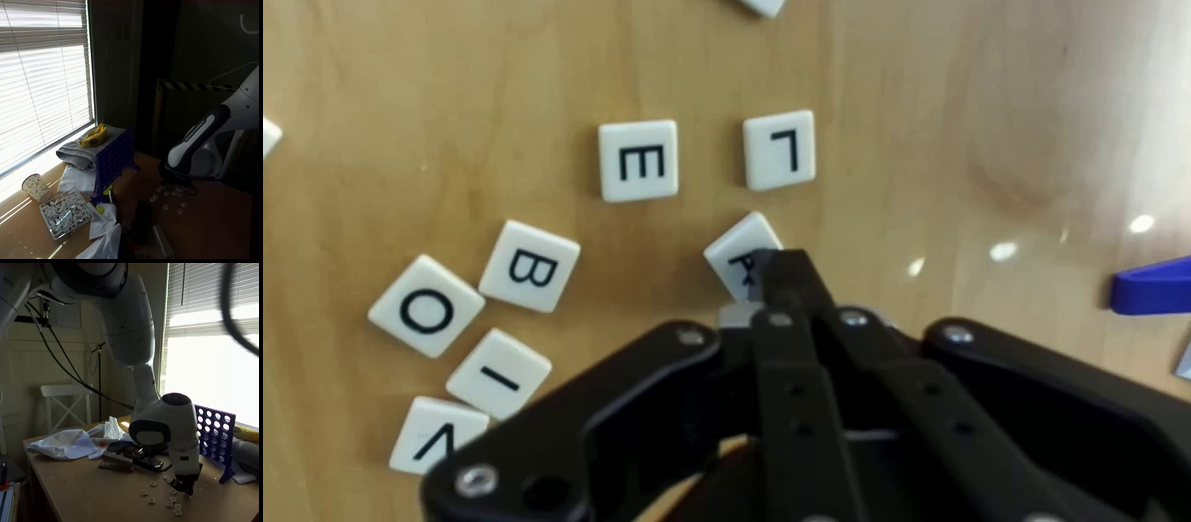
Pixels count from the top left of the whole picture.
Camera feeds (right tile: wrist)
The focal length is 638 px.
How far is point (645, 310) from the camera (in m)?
0.169
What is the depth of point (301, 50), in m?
0.126
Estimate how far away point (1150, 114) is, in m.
0.212
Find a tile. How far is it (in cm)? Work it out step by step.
Pixel: (740, 251)
Opposite edges: (721, 279), (776, 235)
Apparent span = sqrt((776 - 721)^2 + (279 - 235)^2) = 70 px
Physical span ≈ 1.9 cm
Depth = focal length * physical span / apparent span = 638 * 1.9 / 70 = 17.3 cm
